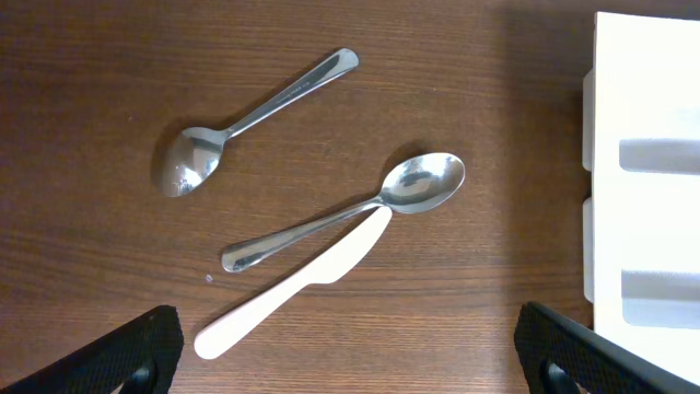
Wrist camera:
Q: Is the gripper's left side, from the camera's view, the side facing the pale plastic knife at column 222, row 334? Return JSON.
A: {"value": "yes"}
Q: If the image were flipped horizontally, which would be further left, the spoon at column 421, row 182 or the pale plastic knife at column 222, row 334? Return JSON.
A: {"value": "the spoon"}
